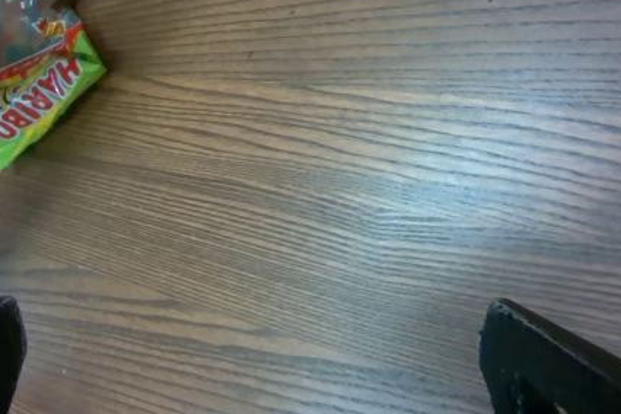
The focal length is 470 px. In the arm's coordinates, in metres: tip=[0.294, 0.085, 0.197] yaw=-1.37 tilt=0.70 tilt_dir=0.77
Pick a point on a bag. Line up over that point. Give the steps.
Bag: at (21, 50)
Where the gripper would land: (393, 254)
Offset right in the image ≈ -0.291 m
Offset up in the image ≈ 0.158 m
Image right, in the arm's axes = (cos(yaw), sin(yaw)) = (cos(-1.37), sin(-1.37)) = (0.199, -0.980)
Image up, in the arm's axes = (-sin(yaw), cos(yaw)) = (0.980, 0.199)
Move = offset right × image right + offset up × image up = -0.291 × (0.199, -0.980) + 0.158 × (0.980, 0.199) = (0.097, 0.317) m
New position = tip + move = (0.294, 0.085) + (0.097, 0.317) = (0.391, 0.402) m
Distance to move = √(0.097² + 0.317²) = 0.332 m
Lined up to begin with (within 0.02 m)? 0.332 ≥ 0.02, so no
